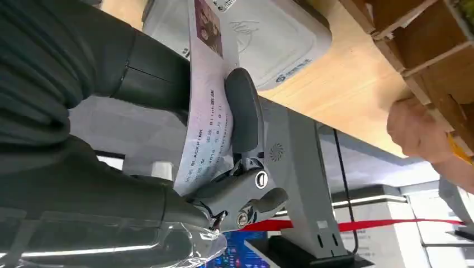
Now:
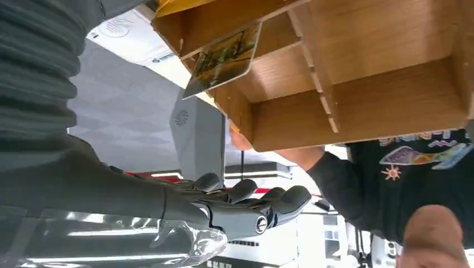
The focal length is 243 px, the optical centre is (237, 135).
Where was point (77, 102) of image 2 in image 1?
[176, 154]
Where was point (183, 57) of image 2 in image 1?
[387, 34]
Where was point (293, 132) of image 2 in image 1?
out of view
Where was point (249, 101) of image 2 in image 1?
[461, 105]
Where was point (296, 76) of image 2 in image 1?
out of view
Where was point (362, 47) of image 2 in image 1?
out of view
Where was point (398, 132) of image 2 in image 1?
out of view
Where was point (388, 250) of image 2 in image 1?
out of view
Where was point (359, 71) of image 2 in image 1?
out of view
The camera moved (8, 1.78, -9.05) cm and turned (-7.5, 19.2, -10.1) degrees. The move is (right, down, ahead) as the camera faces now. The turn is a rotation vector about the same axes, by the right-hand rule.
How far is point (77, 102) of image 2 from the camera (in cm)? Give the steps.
In image 1: (176, 154)
Lens distortion: small
Corrected for the turn = (176, 154) rotated by (7.5, -19.2, 10.1) degrees = (78, 102)
Disparity in x = 78 - 77 = 1 px, too small to triangulate
Depth ~ 237.5 cm
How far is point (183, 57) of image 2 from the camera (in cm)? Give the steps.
In image 1: (387, 34)
Lens distortion: small
Corrected for the turn = (387, 34) rotated by (7.5, -19.2, 10.1) degrees = (312, 32)
Disparity in x = 312 - 183 = 129 px
Pixels from centre = 312 - 237 = 75 px
Depth = (focal length * move right - pixels from centre * move ahead) / disparity = (243 * 8 - 75 * (-9.05)) / 129 = (1944 - (-678.75)) / 129 = 2622.75 / 129 = 20.3 cm
